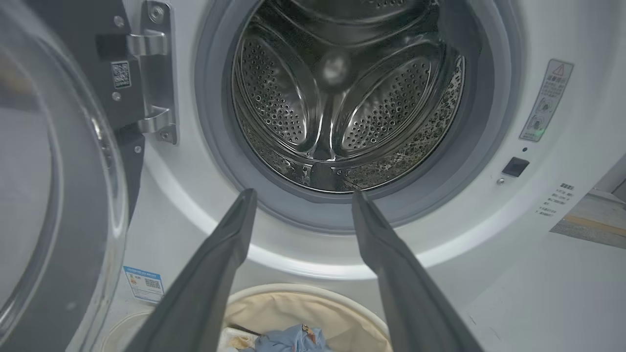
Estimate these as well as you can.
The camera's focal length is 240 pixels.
Prompt: How far away does the surface at [483, 326] sit from the point where this was shot in metres? No need to be exact. Answer in JSON.
Response: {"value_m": 0.63}

Prompt: How far away does the surface at [477, 78] sit from the point where this was shot in metres? No need to be exact. Answer in JSON.
Response: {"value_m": 0.24}

Prompt: How far away does the surface at [495, 293] sit from the point where this was shot in metres? No need to be exact. Answer in JSON.
Response: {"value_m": 0.73}

Prompt: How far away does the surface at [437, 221] sit from the point where this was shot in metres? No need to be exact. Answer in JSON.
Response: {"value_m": 0.33}

Prompt: How far away does the surface at [285, 214] sit from the point where this was shot in metres? No need to be exact. Answer in JSON.
Response: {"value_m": 0.34}

Prompt: How far away does the surface at [481, 286] sit from the point where this was shot in metres? No need to be exact. Answer in JSON.
Response: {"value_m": 0.37}

Prompt: How far off is the surface at [579, 147] from whoever took this picture in metres? No need to be exact. Answer in JSON.
Response: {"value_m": 0.24}

